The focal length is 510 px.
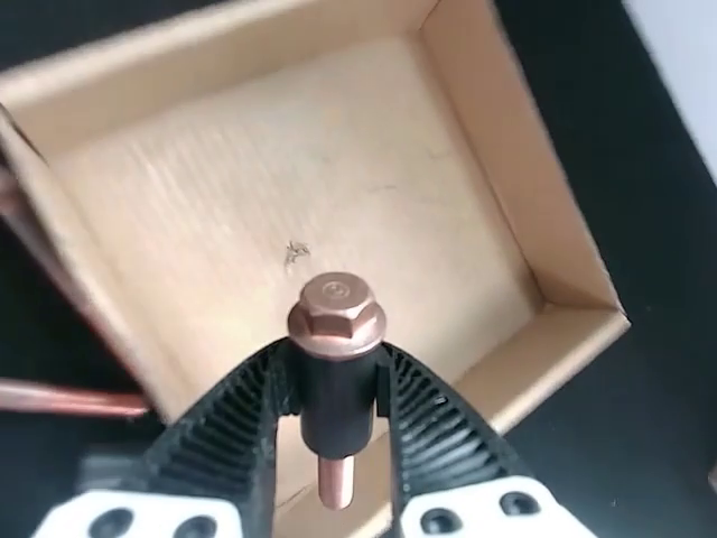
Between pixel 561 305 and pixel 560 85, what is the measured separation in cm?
12.2

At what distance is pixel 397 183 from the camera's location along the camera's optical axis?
23.0 centimetres

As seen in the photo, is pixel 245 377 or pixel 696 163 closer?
pixel 245 377

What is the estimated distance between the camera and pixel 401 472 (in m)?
0.087

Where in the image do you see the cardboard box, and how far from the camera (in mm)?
(259, 157), 205 mm

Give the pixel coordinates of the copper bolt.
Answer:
(336, 314)

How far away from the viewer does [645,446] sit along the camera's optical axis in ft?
0.937

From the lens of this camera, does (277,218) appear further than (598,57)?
No

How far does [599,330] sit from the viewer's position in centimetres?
22.0

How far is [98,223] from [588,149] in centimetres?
25.0

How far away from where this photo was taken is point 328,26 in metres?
0.197

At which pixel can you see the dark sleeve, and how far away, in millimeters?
[336,408], 124 millimeters

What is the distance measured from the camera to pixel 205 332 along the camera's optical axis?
0.190m

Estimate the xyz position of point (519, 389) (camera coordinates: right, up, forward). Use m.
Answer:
(0.066, -0.051, 0.205)

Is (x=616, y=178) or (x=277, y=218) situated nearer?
(x=277, y=218)

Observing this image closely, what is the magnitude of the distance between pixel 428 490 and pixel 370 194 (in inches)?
6.13

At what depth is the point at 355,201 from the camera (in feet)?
0.725

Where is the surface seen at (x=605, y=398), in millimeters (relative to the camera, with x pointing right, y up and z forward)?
(136, -74, 276)

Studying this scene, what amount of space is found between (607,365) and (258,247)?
20.3cm

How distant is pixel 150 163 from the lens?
0.616ft
